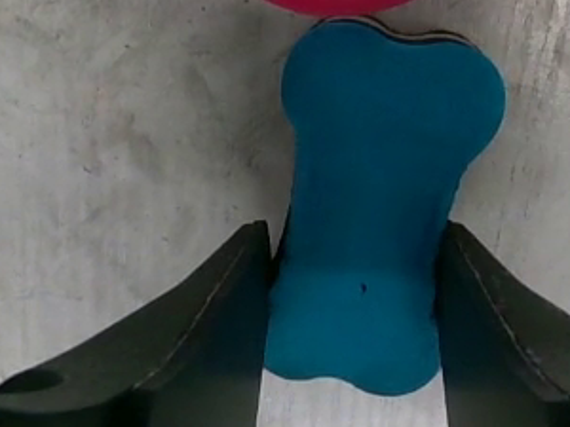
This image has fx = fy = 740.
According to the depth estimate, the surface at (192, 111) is 16 cm from the camera.
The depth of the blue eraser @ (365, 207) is 14 cm.
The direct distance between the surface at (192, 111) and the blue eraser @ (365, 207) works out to 4 cm.
